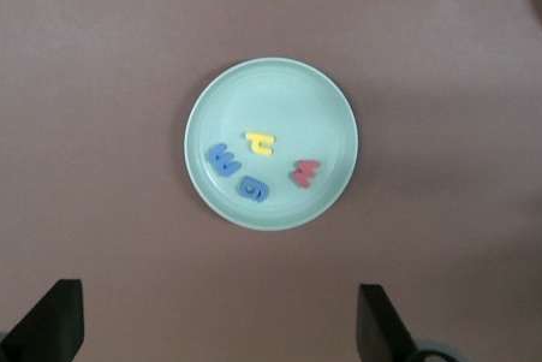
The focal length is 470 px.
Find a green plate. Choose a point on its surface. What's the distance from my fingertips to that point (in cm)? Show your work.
Where the fingertips would meet: pixel (222, 306), depth ~ 16.4 cm
Green plate: pixel (284, 100), depth ~ 54.7 cm
Forward = object depth - fingertip depth = 54.7 - 16.4 = 38.3 cm
Right of the fingertips ~ 4.9 cm
Down from the fingertips ~ -9.7 cm
Straight-line distance = sqrt(forward**2 + right**2 + down**2) = sqrt(38.3**2 + 4.9**2 + (-9.7)**2) = 39.8 cm
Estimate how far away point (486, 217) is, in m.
0.60
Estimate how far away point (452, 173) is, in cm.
58.4
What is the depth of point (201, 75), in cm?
53.9
